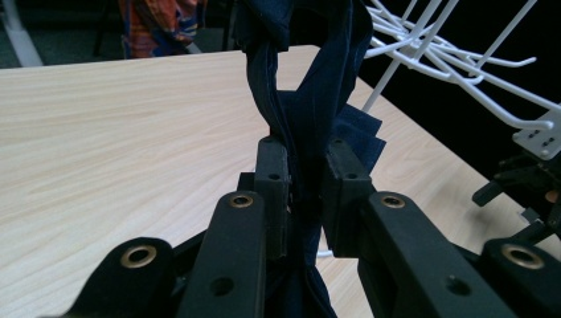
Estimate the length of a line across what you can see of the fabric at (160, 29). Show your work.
True size ≈ 22.7 cm
Edge pixels: (125, 29), (196, 29)
Size in the image = 196 - 125 = 71 px
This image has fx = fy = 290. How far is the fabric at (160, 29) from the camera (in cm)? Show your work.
Distance from the camera = focal length * true size / size in the image = 290 * 22.7 / 71 = 92.7 cm
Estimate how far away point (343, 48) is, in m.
0.096
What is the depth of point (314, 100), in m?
0.100
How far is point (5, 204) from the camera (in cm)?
22.4
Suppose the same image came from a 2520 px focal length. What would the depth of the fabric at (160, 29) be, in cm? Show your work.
Distance from the camera = focal length * true size / size in the image = 2520 * 22.7 / 71 = 805.7 cm
